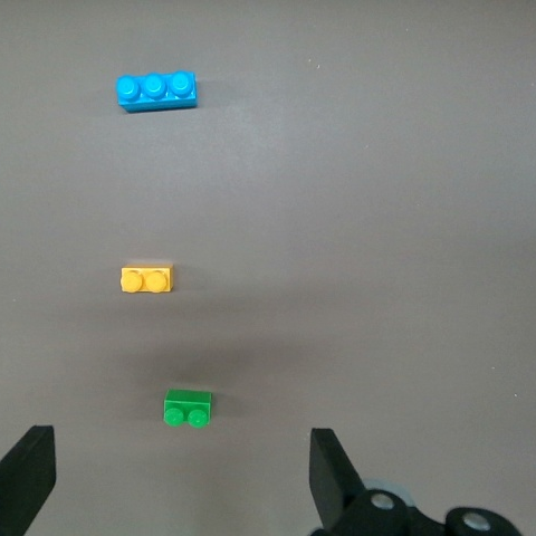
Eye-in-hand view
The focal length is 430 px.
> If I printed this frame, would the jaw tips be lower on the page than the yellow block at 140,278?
Yes
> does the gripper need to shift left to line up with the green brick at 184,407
Yes
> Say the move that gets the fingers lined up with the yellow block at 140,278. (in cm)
8.2 centimeters to the left, 2.1 centimeters up
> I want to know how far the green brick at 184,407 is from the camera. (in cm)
58.3 centimeters
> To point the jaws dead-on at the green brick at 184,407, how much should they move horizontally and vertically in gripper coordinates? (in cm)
2.7 centimeters to the left, 15.5 centimeters down
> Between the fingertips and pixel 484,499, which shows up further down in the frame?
Pixel 484,499
